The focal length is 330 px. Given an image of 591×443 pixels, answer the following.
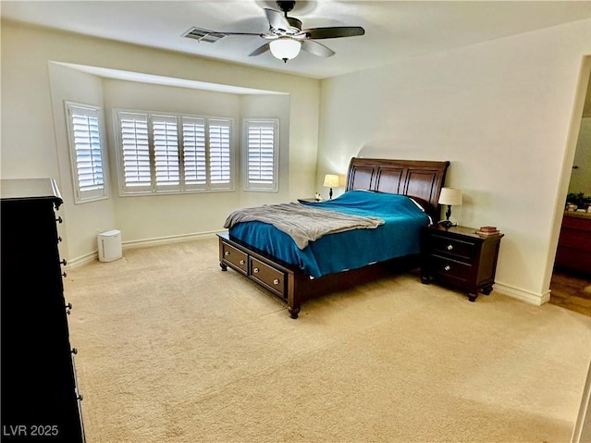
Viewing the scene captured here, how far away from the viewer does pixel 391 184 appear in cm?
469

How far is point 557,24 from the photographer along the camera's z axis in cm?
310

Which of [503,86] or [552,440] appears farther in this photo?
[503,86]

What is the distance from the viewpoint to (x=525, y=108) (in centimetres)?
340

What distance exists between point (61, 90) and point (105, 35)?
0.84 m

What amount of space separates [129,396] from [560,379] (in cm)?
286

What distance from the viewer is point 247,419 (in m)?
1.90

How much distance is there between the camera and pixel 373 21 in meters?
3.19

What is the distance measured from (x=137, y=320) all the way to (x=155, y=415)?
1263 millimetres

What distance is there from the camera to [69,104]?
402 centimetres

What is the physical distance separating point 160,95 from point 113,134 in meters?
0.92

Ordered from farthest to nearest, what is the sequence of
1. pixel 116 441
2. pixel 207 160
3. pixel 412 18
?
pixel 207 160, pixel 412 18, pixel 116 441

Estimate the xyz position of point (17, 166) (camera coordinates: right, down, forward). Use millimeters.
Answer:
(-3001, -589, 3584)

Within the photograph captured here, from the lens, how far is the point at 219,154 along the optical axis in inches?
228

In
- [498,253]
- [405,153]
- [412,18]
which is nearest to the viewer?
[412,18]

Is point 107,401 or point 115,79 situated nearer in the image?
point 107,401

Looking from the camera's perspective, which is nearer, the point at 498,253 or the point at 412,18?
the point at 412,18

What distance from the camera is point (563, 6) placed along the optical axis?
273cm

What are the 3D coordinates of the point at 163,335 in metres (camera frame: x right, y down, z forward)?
(-1.10, 0.95, 2.77)

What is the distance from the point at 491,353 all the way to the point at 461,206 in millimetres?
1964

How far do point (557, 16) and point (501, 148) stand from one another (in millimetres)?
1227

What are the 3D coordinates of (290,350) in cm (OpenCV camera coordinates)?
(-4, 100, 256)

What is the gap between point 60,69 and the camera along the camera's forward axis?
3861mm
